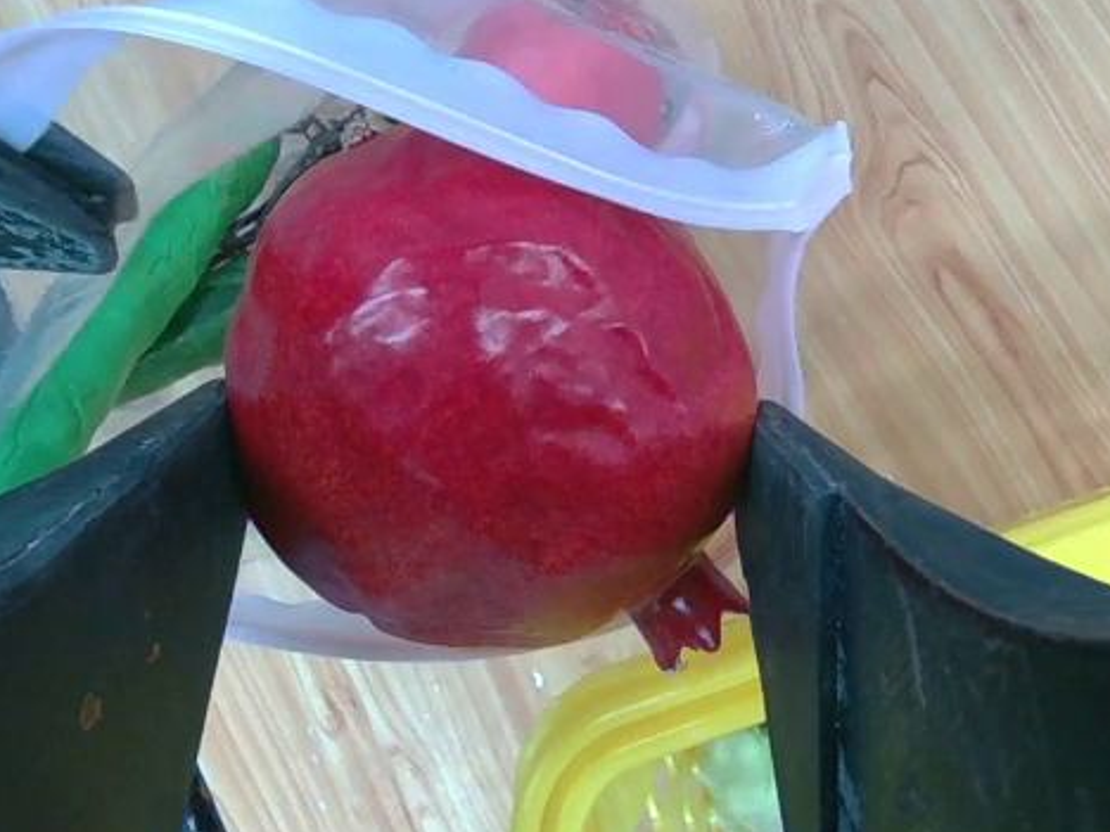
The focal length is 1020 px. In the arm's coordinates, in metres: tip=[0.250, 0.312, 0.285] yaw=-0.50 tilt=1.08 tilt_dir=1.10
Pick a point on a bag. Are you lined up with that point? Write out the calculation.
Bag: pixel (337, 27)
Where the gripper would land, going straight down: (492, 411)
Error right in the picture ≈ -0.015 m
Error up in the picture ≈ 0.044 m
Picture right, in the arm's axes = (cos(yaw), sin(yaw)) = (cos(-0.50), sin(-0.50)) = (0.878, -0.479)
Picture up, in the arm's axes = (-sin(yaw), cos(yaw)) = (0.479, 0.878)
Move = error right × picture right + error up × picture up = -0.015 × (0.878, -0.479) + 0.044 × (0.479, 0.878) = (0.008, 0.046) m
Goal = tip + move = (0.250, 0.312) + (0.008, 0.046) = (0.258, 0.358) m
Distance to move = √(0.008² + 0.046²) = 0.047 m
Lined up (within 0.02 m)? 0.047 ≥ 0.02, so no
